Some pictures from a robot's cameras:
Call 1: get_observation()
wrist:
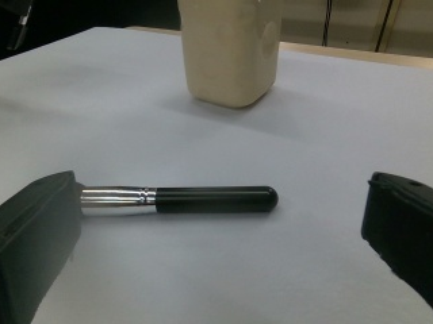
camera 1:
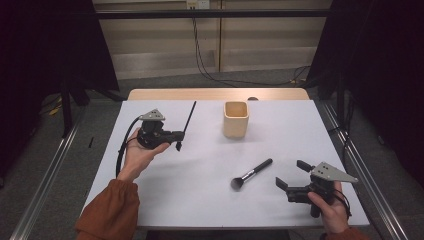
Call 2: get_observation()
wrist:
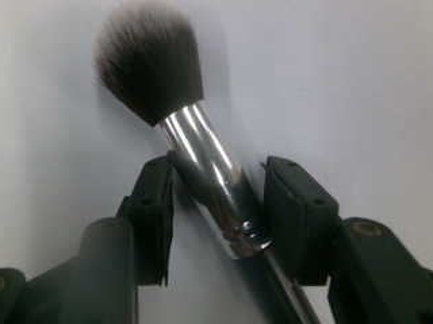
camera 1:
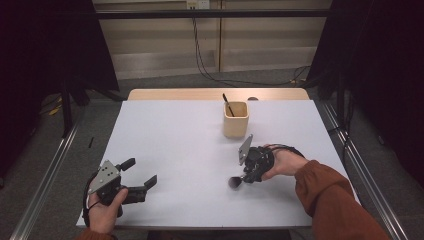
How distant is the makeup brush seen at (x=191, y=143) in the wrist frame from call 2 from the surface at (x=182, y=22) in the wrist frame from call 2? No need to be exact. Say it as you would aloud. Four centimetres
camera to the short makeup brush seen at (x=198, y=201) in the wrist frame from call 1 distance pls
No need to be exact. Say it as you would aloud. Nineteen centimetres
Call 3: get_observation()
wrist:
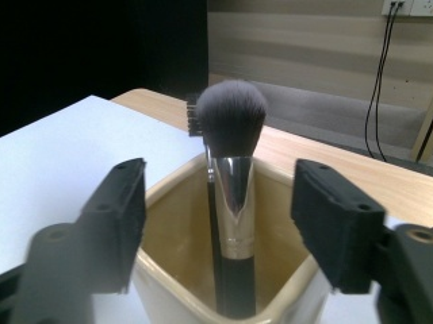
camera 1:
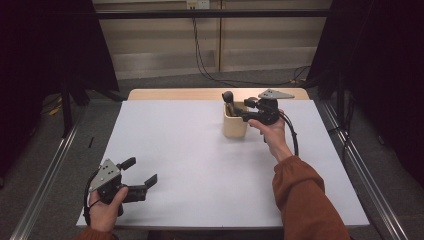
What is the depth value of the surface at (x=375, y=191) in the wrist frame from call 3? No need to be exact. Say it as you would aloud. Thirty-one centimetres
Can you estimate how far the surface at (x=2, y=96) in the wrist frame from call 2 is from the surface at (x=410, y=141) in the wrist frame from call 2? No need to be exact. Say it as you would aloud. Sixteen centimetres
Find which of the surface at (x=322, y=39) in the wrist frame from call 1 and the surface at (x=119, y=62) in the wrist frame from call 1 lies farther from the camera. The surface at (x=322, y=39) in the wrist frame from call 1
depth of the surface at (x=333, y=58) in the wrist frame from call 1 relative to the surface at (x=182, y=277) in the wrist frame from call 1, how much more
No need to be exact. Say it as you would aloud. Twenty-four centimetres
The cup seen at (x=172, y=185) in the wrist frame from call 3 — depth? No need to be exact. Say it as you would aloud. Fifteen centimetres
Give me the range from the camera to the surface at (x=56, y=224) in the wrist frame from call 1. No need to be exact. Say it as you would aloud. Seven centimetres
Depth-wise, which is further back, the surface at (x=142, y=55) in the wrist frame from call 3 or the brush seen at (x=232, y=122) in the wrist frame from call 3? The surface at (x=142, y=55) in the wrist frame from call 3
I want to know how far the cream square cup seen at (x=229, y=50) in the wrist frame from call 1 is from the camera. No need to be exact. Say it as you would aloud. Twenty-six centimetres
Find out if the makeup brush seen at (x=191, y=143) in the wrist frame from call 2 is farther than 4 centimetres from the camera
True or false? True
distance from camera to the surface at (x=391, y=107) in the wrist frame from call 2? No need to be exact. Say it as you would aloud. Twelve centimetres
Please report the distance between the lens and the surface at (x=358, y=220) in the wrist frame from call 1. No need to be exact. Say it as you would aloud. Nineteen centimetres
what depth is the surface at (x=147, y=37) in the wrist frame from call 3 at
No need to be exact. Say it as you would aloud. One hundred centimetres
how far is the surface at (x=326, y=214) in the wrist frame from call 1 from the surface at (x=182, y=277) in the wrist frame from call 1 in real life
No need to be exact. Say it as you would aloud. Ten centimetres
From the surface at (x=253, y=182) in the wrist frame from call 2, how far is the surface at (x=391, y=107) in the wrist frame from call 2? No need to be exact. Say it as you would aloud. Six centimetres
